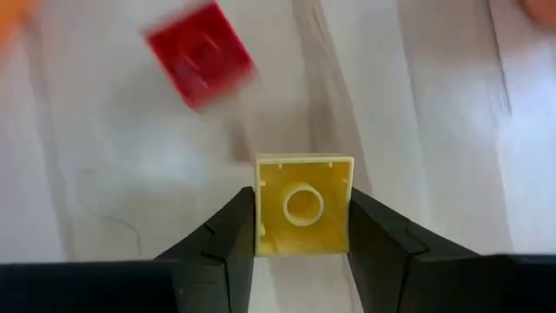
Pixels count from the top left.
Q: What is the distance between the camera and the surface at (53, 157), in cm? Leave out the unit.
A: 12.8
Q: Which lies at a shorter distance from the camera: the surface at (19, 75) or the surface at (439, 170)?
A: surface at (19, 75)
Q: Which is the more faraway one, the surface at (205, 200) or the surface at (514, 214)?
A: surface at (514, 214)
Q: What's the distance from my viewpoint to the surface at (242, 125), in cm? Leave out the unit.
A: 14.0
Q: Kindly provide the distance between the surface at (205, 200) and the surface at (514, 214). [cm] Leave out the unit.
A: 17.0
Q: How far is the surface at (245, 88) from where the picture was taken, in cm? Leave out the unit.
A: 14.1
